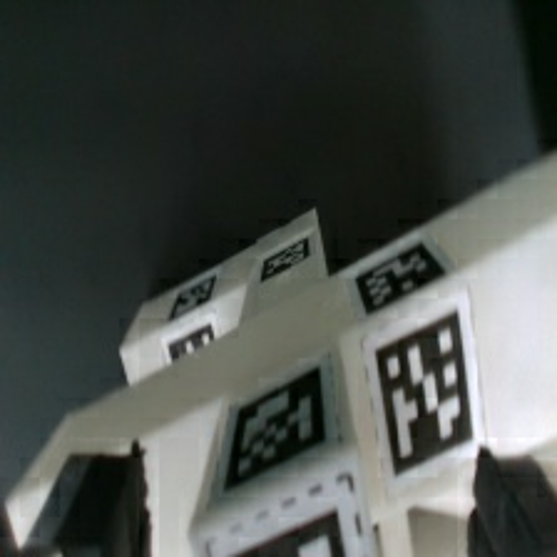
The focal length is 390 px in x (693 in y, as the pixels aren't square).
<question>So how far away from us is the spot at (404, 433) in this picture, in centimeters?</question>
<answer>Along the camera's viewing axis, the spot at (404, 433) is 10.1 centimetres out.</answer>
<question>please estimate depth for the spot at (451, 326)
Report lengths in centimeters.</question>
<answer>The estimated depth of the spot at (451, 326) from the camera is 9.7 centimetres.</answer>
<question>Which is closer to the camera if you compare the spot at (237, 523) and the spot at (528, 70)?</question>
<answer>Of the spot at (237, 523) and the spot at (528, 70), the camera is closer to the spot at (237, 523).</answer>
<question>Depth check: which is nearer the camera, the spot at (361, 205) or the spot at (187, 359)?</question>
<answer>Looking at the spot at (361, 205) and the spot at (187, 359), what sits nearer the lens is the spot at (187, 359).</answer>
